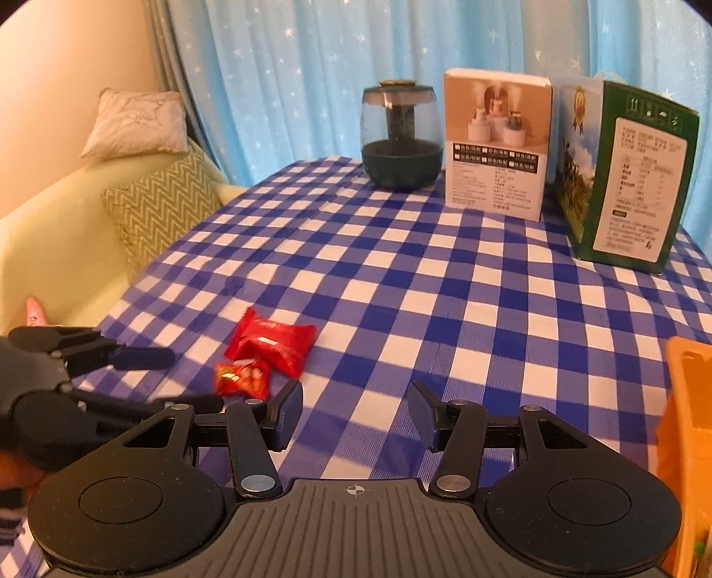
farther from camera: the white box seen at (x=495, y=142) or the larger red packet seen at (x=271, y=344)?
the white box
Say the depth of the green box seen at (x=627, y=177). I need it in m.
0.231 m
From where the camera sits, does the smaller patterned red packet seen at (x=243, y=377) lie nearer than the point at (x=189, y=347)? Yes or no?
yes
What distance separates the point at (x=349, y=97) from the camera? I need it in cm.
74.7 cm
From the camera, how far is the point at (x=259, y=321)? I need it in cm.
26.1 cm
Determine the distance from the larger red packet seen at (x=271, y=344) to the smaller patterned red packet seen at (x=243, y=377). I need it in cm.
3.4 cm
